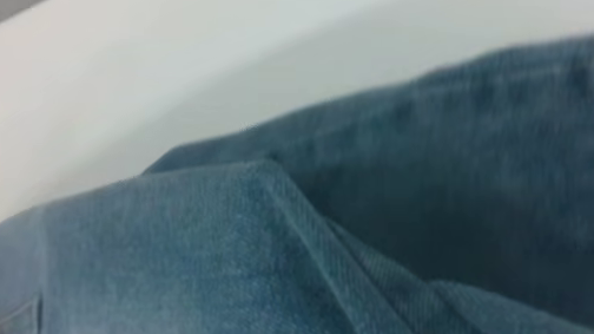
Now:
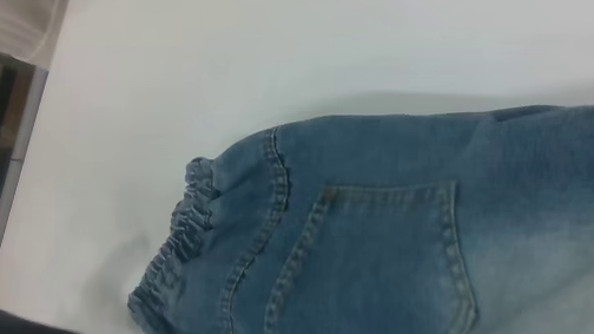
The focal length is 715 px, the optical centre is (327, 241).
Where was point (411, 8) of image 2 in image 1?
[65, 91]
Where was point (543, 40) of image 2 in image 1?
[182, 81]
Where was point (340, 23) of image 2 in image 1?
[8, 128]
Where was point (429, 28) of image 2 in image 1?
[85, 105]
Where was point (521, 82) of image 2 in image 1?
[176, 127]
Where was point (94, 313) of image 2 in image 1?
out of view
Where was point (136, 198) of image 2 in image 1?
out of view
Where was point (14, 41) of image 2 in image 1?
out of view
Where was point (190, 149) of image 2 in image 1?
out of view
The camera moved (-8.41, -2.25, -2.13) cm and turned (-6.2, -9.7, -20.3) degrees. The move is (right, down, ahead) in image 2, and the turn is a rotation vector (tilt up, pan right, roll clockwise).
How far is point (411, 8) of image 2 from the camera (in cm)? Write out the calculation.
Match in image 1: (65, 91)
Lens distortion: small
Without the rotation = (65, 91) rotated by (6.2, 9.7, 20.3) degrees = (267, -44)
Shift in x = 267 - 411 = -144 px
Pixels from centre = 267 - 327 = -60 px
Depth = (focal length · move right - pixels from centre · move ahead) / shift = (715 · (-8.41) - (-60) · (-2.13)) / (-144) = (-6013.15 - 127.8) / (-144) = -6140.95 / (-144) = 42.6 cm
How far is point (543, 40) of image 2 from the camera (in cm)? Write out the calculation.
Match in image 1: (182, 81)
Lens distortion: small
Without the rotation = (182, 81) rotated by (6.2, 9.7, 20.3) degrees = (379, -19)
Shift in x = 379 - 543 = -164 px
Pixels from centre = 379 - 327 = 52 px
Depth = (focal length · move right - pixels from centre · move ahead) / shift = (715 · (-8.41) - 52 · (-2.13)) / (-164) = (-6013.15 - (-110.76)) / (-164) = -5902.39 / (-164) = 36.0 cm
